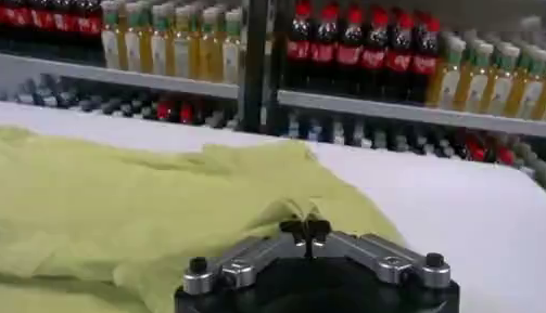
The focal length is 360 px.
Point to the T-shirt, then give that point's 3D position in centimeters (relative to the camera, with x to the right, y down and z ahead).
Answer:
[86, 216], at (-18.2, 5.8, 36.3)

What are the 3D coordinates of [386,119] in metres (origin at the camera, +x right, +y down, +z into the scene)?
(0.400, -0.129, 1.233)

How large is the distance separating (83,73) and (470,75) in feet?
3.695

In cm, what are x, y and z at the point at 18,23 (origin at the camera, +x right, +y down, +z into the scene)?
(-75.3, -39.7, 110.4)

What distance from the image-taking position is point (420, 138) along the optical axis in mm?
1177

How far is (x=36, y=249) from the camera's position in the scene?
0.310 meters

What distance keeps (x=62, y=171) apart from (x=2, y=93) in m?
1.151

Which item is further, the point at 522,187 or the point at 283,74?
the point at 283,74

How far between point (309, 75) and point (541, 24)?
2.802ft

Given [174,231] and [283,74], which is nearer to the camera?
[174,231]

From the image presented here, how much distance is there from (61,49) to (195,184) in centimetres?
97.0

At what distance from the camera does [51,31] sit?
1100 mm

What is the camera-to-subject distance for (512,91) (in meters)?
0.961

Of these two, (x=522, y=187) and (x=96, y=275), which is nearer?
(x=96, y=275)

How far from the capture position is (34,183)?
1.338ft

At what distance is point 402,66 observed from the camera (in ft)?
3.228

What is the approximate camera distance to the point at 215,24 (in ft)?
3.410

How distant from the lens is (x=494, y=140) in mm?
1137
